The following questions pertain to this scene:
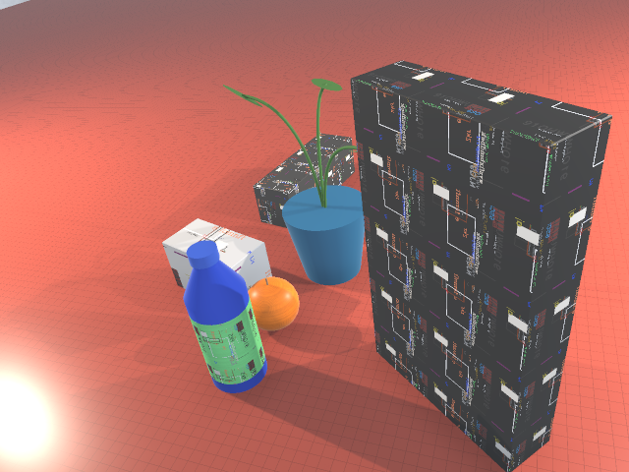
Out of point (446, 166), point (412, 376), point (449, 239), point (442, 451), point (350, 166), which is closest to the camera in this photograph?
point (446, 166)

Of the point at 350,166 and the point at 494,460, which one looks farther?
the point at 350,166

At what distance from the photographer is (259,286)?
2.087 ft

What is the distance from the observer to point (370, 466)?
492mm

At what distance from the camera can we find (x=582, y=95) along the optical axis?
3.668ft

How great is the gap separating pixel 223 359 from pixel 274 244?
0.288m

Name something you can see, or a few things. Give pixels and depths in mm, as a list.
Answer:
- box [301, 175]: 840 mm
- bottle [223, 321]: 526 mm

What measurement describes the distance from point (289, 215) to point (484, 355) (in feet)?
1.091

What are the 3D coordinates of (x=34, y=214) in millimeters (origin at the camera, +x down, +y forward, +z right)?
(-40, 1005, -534)

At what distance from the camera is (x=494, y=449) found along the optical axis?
47.0cm

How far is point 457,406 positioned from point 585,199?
248 millimetres

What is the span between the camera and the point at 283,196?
2.656ft

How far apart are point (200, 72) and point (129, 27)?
102.5 centimetres

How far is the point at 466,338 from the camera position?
43.7cm

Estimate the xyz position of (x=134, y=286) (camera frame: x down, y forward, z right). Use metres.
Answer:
(0.074, 0.774, -0.265)

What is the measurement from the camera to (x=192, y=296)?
52.2 centimetres

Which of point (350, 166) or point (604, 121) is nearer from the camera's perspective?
point (604, 121)

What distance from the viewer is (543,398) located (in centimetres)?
43.7
